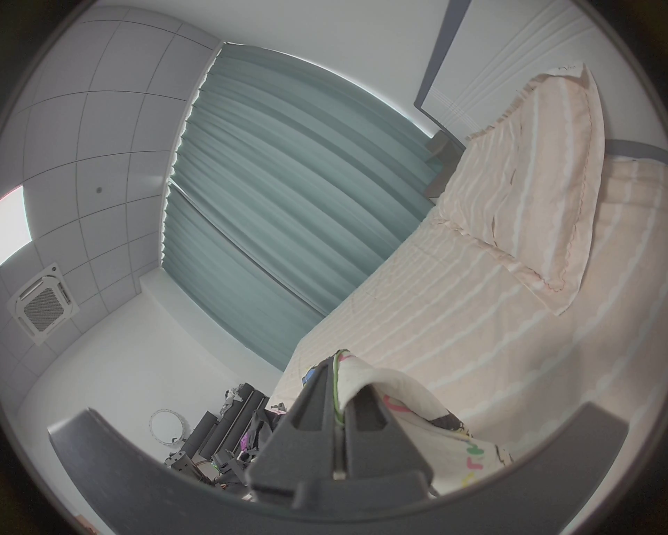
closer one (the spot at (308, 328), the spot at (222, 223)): The spot at (222, 223)
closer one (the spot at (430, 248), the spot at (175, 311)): The spot at (430, 248)
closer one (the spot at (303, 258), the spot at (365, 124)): The spot at (365, 124)
